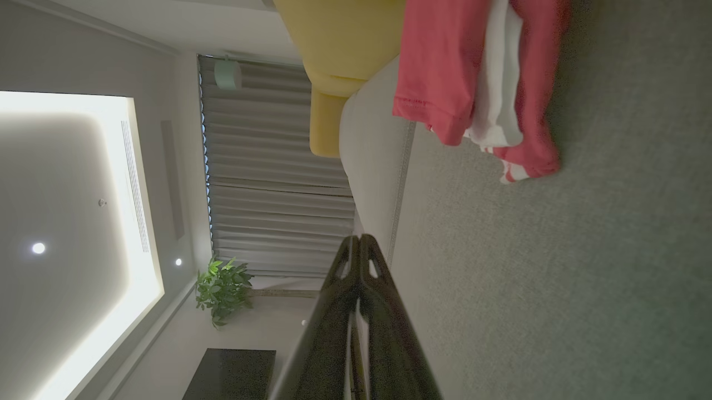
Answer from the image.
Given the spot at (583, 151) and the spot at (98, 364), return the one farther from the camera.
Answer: the spot at (98, 364)
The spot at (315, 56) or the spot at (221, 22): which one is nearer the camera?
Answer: the spot at (315, 56)
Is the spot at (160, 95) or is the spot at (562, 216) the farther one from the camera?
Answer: the spot at (160, 95)
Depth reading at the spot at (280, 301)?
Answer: 364 cm
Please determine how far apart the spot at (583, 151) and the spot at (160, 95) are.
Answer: 371 cm
